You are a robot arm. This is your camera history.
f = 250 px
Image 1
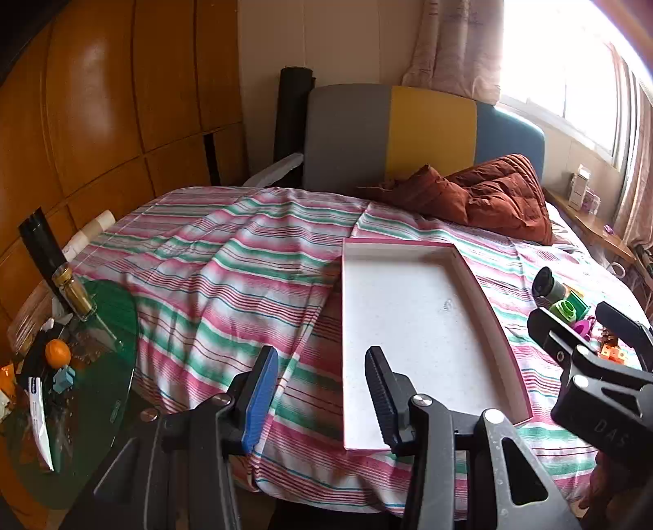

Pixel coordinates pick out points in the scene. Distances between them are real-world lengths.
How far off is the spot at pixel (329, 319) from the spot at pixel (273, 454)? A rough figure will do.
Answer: Just about 16 cm.
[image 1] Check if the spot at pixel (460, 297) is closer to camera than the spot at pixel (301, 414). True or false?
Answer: false
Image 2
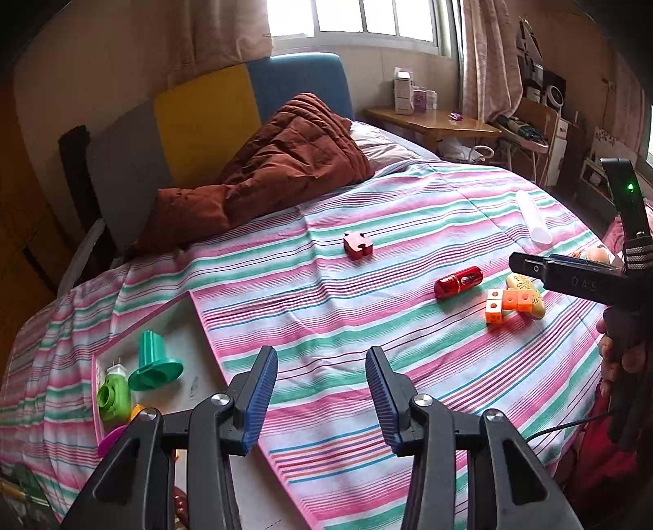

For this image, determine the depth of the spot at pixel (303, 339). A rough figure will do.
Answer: Somewhere near 25 cm.
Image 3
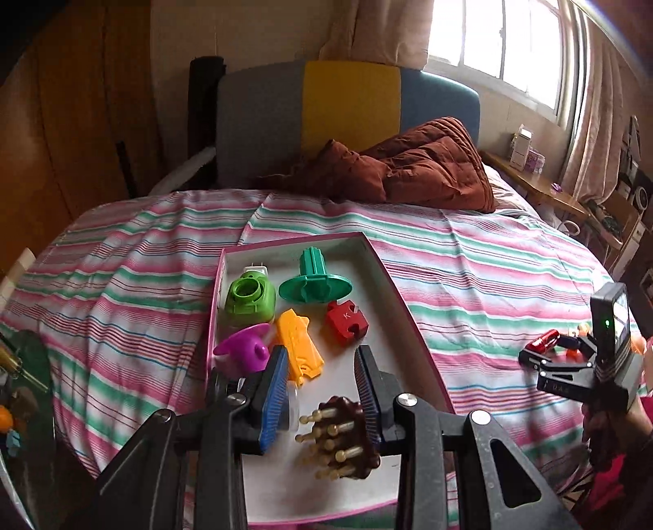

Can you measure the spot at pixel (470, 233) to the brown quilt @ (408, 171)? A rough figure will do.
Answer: It comes to 17 cm.
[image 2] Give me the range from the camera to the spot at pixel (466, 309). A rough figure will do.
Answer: Around 26 cm.
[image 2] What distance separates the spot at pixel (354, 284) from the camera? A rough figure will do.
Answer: 30 cm, roughly.
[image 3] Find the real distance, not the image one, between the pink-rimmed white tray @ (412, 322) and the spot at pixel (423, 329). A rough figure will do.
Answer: About 4 cm, straight-line.
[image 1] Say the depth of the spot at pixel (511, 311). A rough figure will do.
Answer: Close to 29 cm.
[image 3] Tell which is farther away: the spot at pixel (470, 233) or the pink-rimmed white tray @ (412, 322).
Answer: The spot at pixel (470, 233) is the farther one.
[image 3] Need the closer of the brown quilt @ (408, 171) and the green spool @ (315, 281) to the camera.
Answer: Closer: the green spool
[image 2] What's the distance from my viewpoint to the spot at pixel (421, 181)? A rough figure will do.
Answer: 47 cm from the camera.
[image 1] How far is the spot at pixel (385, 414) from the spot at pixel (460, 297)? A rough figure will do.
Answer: Around 29 cm.
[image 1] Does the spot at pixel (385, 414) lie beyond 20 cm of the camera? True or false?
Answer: false
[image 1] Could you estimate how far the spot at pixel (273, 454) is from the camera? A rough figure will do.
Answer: Approximately 18 cm.
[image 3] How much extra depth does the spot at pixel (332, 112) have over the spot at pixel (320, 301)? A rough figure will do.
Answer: About 51 cm.
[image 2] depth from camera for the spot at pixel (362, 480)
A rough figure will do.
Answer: I'd estimate 15 cm.
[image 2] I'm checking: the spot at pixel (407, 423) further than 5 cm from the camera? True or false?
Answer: true
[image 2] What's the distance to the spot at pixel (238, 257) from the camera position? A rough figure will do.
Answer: 36 cm, roughly.
